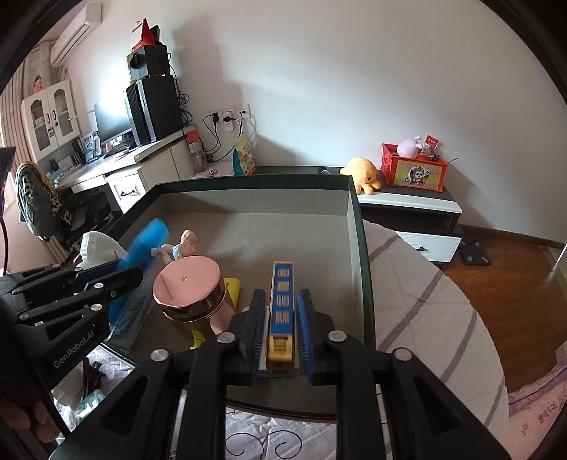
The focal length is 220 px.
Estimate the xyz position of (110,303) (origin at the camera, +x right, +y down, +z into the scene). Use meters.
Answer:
(-0.130, 0.047, 0.127)

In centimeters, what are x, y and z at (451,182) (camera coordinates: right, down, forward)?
(104.8, -36.5, 98.8)

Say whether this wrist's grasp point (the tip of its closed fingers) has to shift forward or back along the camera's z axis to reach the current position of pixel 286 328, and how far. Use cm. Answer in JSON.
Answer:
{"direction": "back", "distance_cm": 1.9}

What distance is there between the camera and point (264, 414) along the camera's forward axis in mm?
77

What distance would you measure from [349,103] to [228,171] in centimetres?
72.9

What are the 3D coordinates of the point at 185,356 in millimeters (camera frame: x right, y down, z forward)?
(-35, 43, 69)

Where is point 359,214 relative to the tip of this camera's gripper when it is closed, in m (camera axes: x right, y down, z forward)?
(0.068, -0.061, 0.051)

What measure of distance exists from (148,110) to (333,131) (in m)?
0.954

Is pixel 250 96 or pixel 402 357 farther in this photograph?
pixel 250 96

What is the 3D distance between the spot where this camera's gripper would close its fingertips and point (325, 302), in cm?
6.0

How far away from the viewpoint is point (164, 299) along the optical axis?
4.23 inches

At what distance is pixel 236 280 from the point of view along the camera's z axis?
187 mm

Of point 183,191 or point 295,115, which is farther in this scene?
point 295,115

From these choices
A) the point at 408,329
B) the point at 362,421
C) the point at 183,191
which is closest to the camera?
the point at 362,421

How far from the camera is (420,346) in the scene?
12.8 cm

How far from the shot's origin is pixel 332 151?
109.1cm

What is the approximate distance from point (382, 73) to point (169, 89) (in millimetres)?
1116

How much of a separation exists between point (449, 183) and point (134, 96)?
1.810 m

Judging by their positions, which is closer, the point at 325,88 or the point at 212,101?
the point at 325,88

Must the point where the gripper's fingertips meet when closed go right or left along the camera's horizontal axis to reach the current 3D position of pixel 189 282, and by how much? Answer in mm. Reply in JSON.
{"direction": "left", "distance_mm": 52}

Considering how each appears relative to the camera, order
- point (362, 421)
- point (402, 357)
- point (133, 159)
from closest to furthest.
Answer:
1. point (362, 421)
2. point (402, 357)
3. point (133, 159)

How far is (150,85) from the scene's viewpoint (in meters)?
0.731

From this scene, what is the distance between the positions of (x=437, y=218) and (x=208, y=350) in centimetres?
113.2

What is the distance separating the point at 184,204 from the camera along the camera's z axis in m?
0.292

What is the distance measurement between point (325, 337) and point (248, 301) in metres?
0.113

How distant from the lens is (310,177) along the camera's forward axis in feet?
0.787

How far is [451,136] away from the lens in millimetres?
822
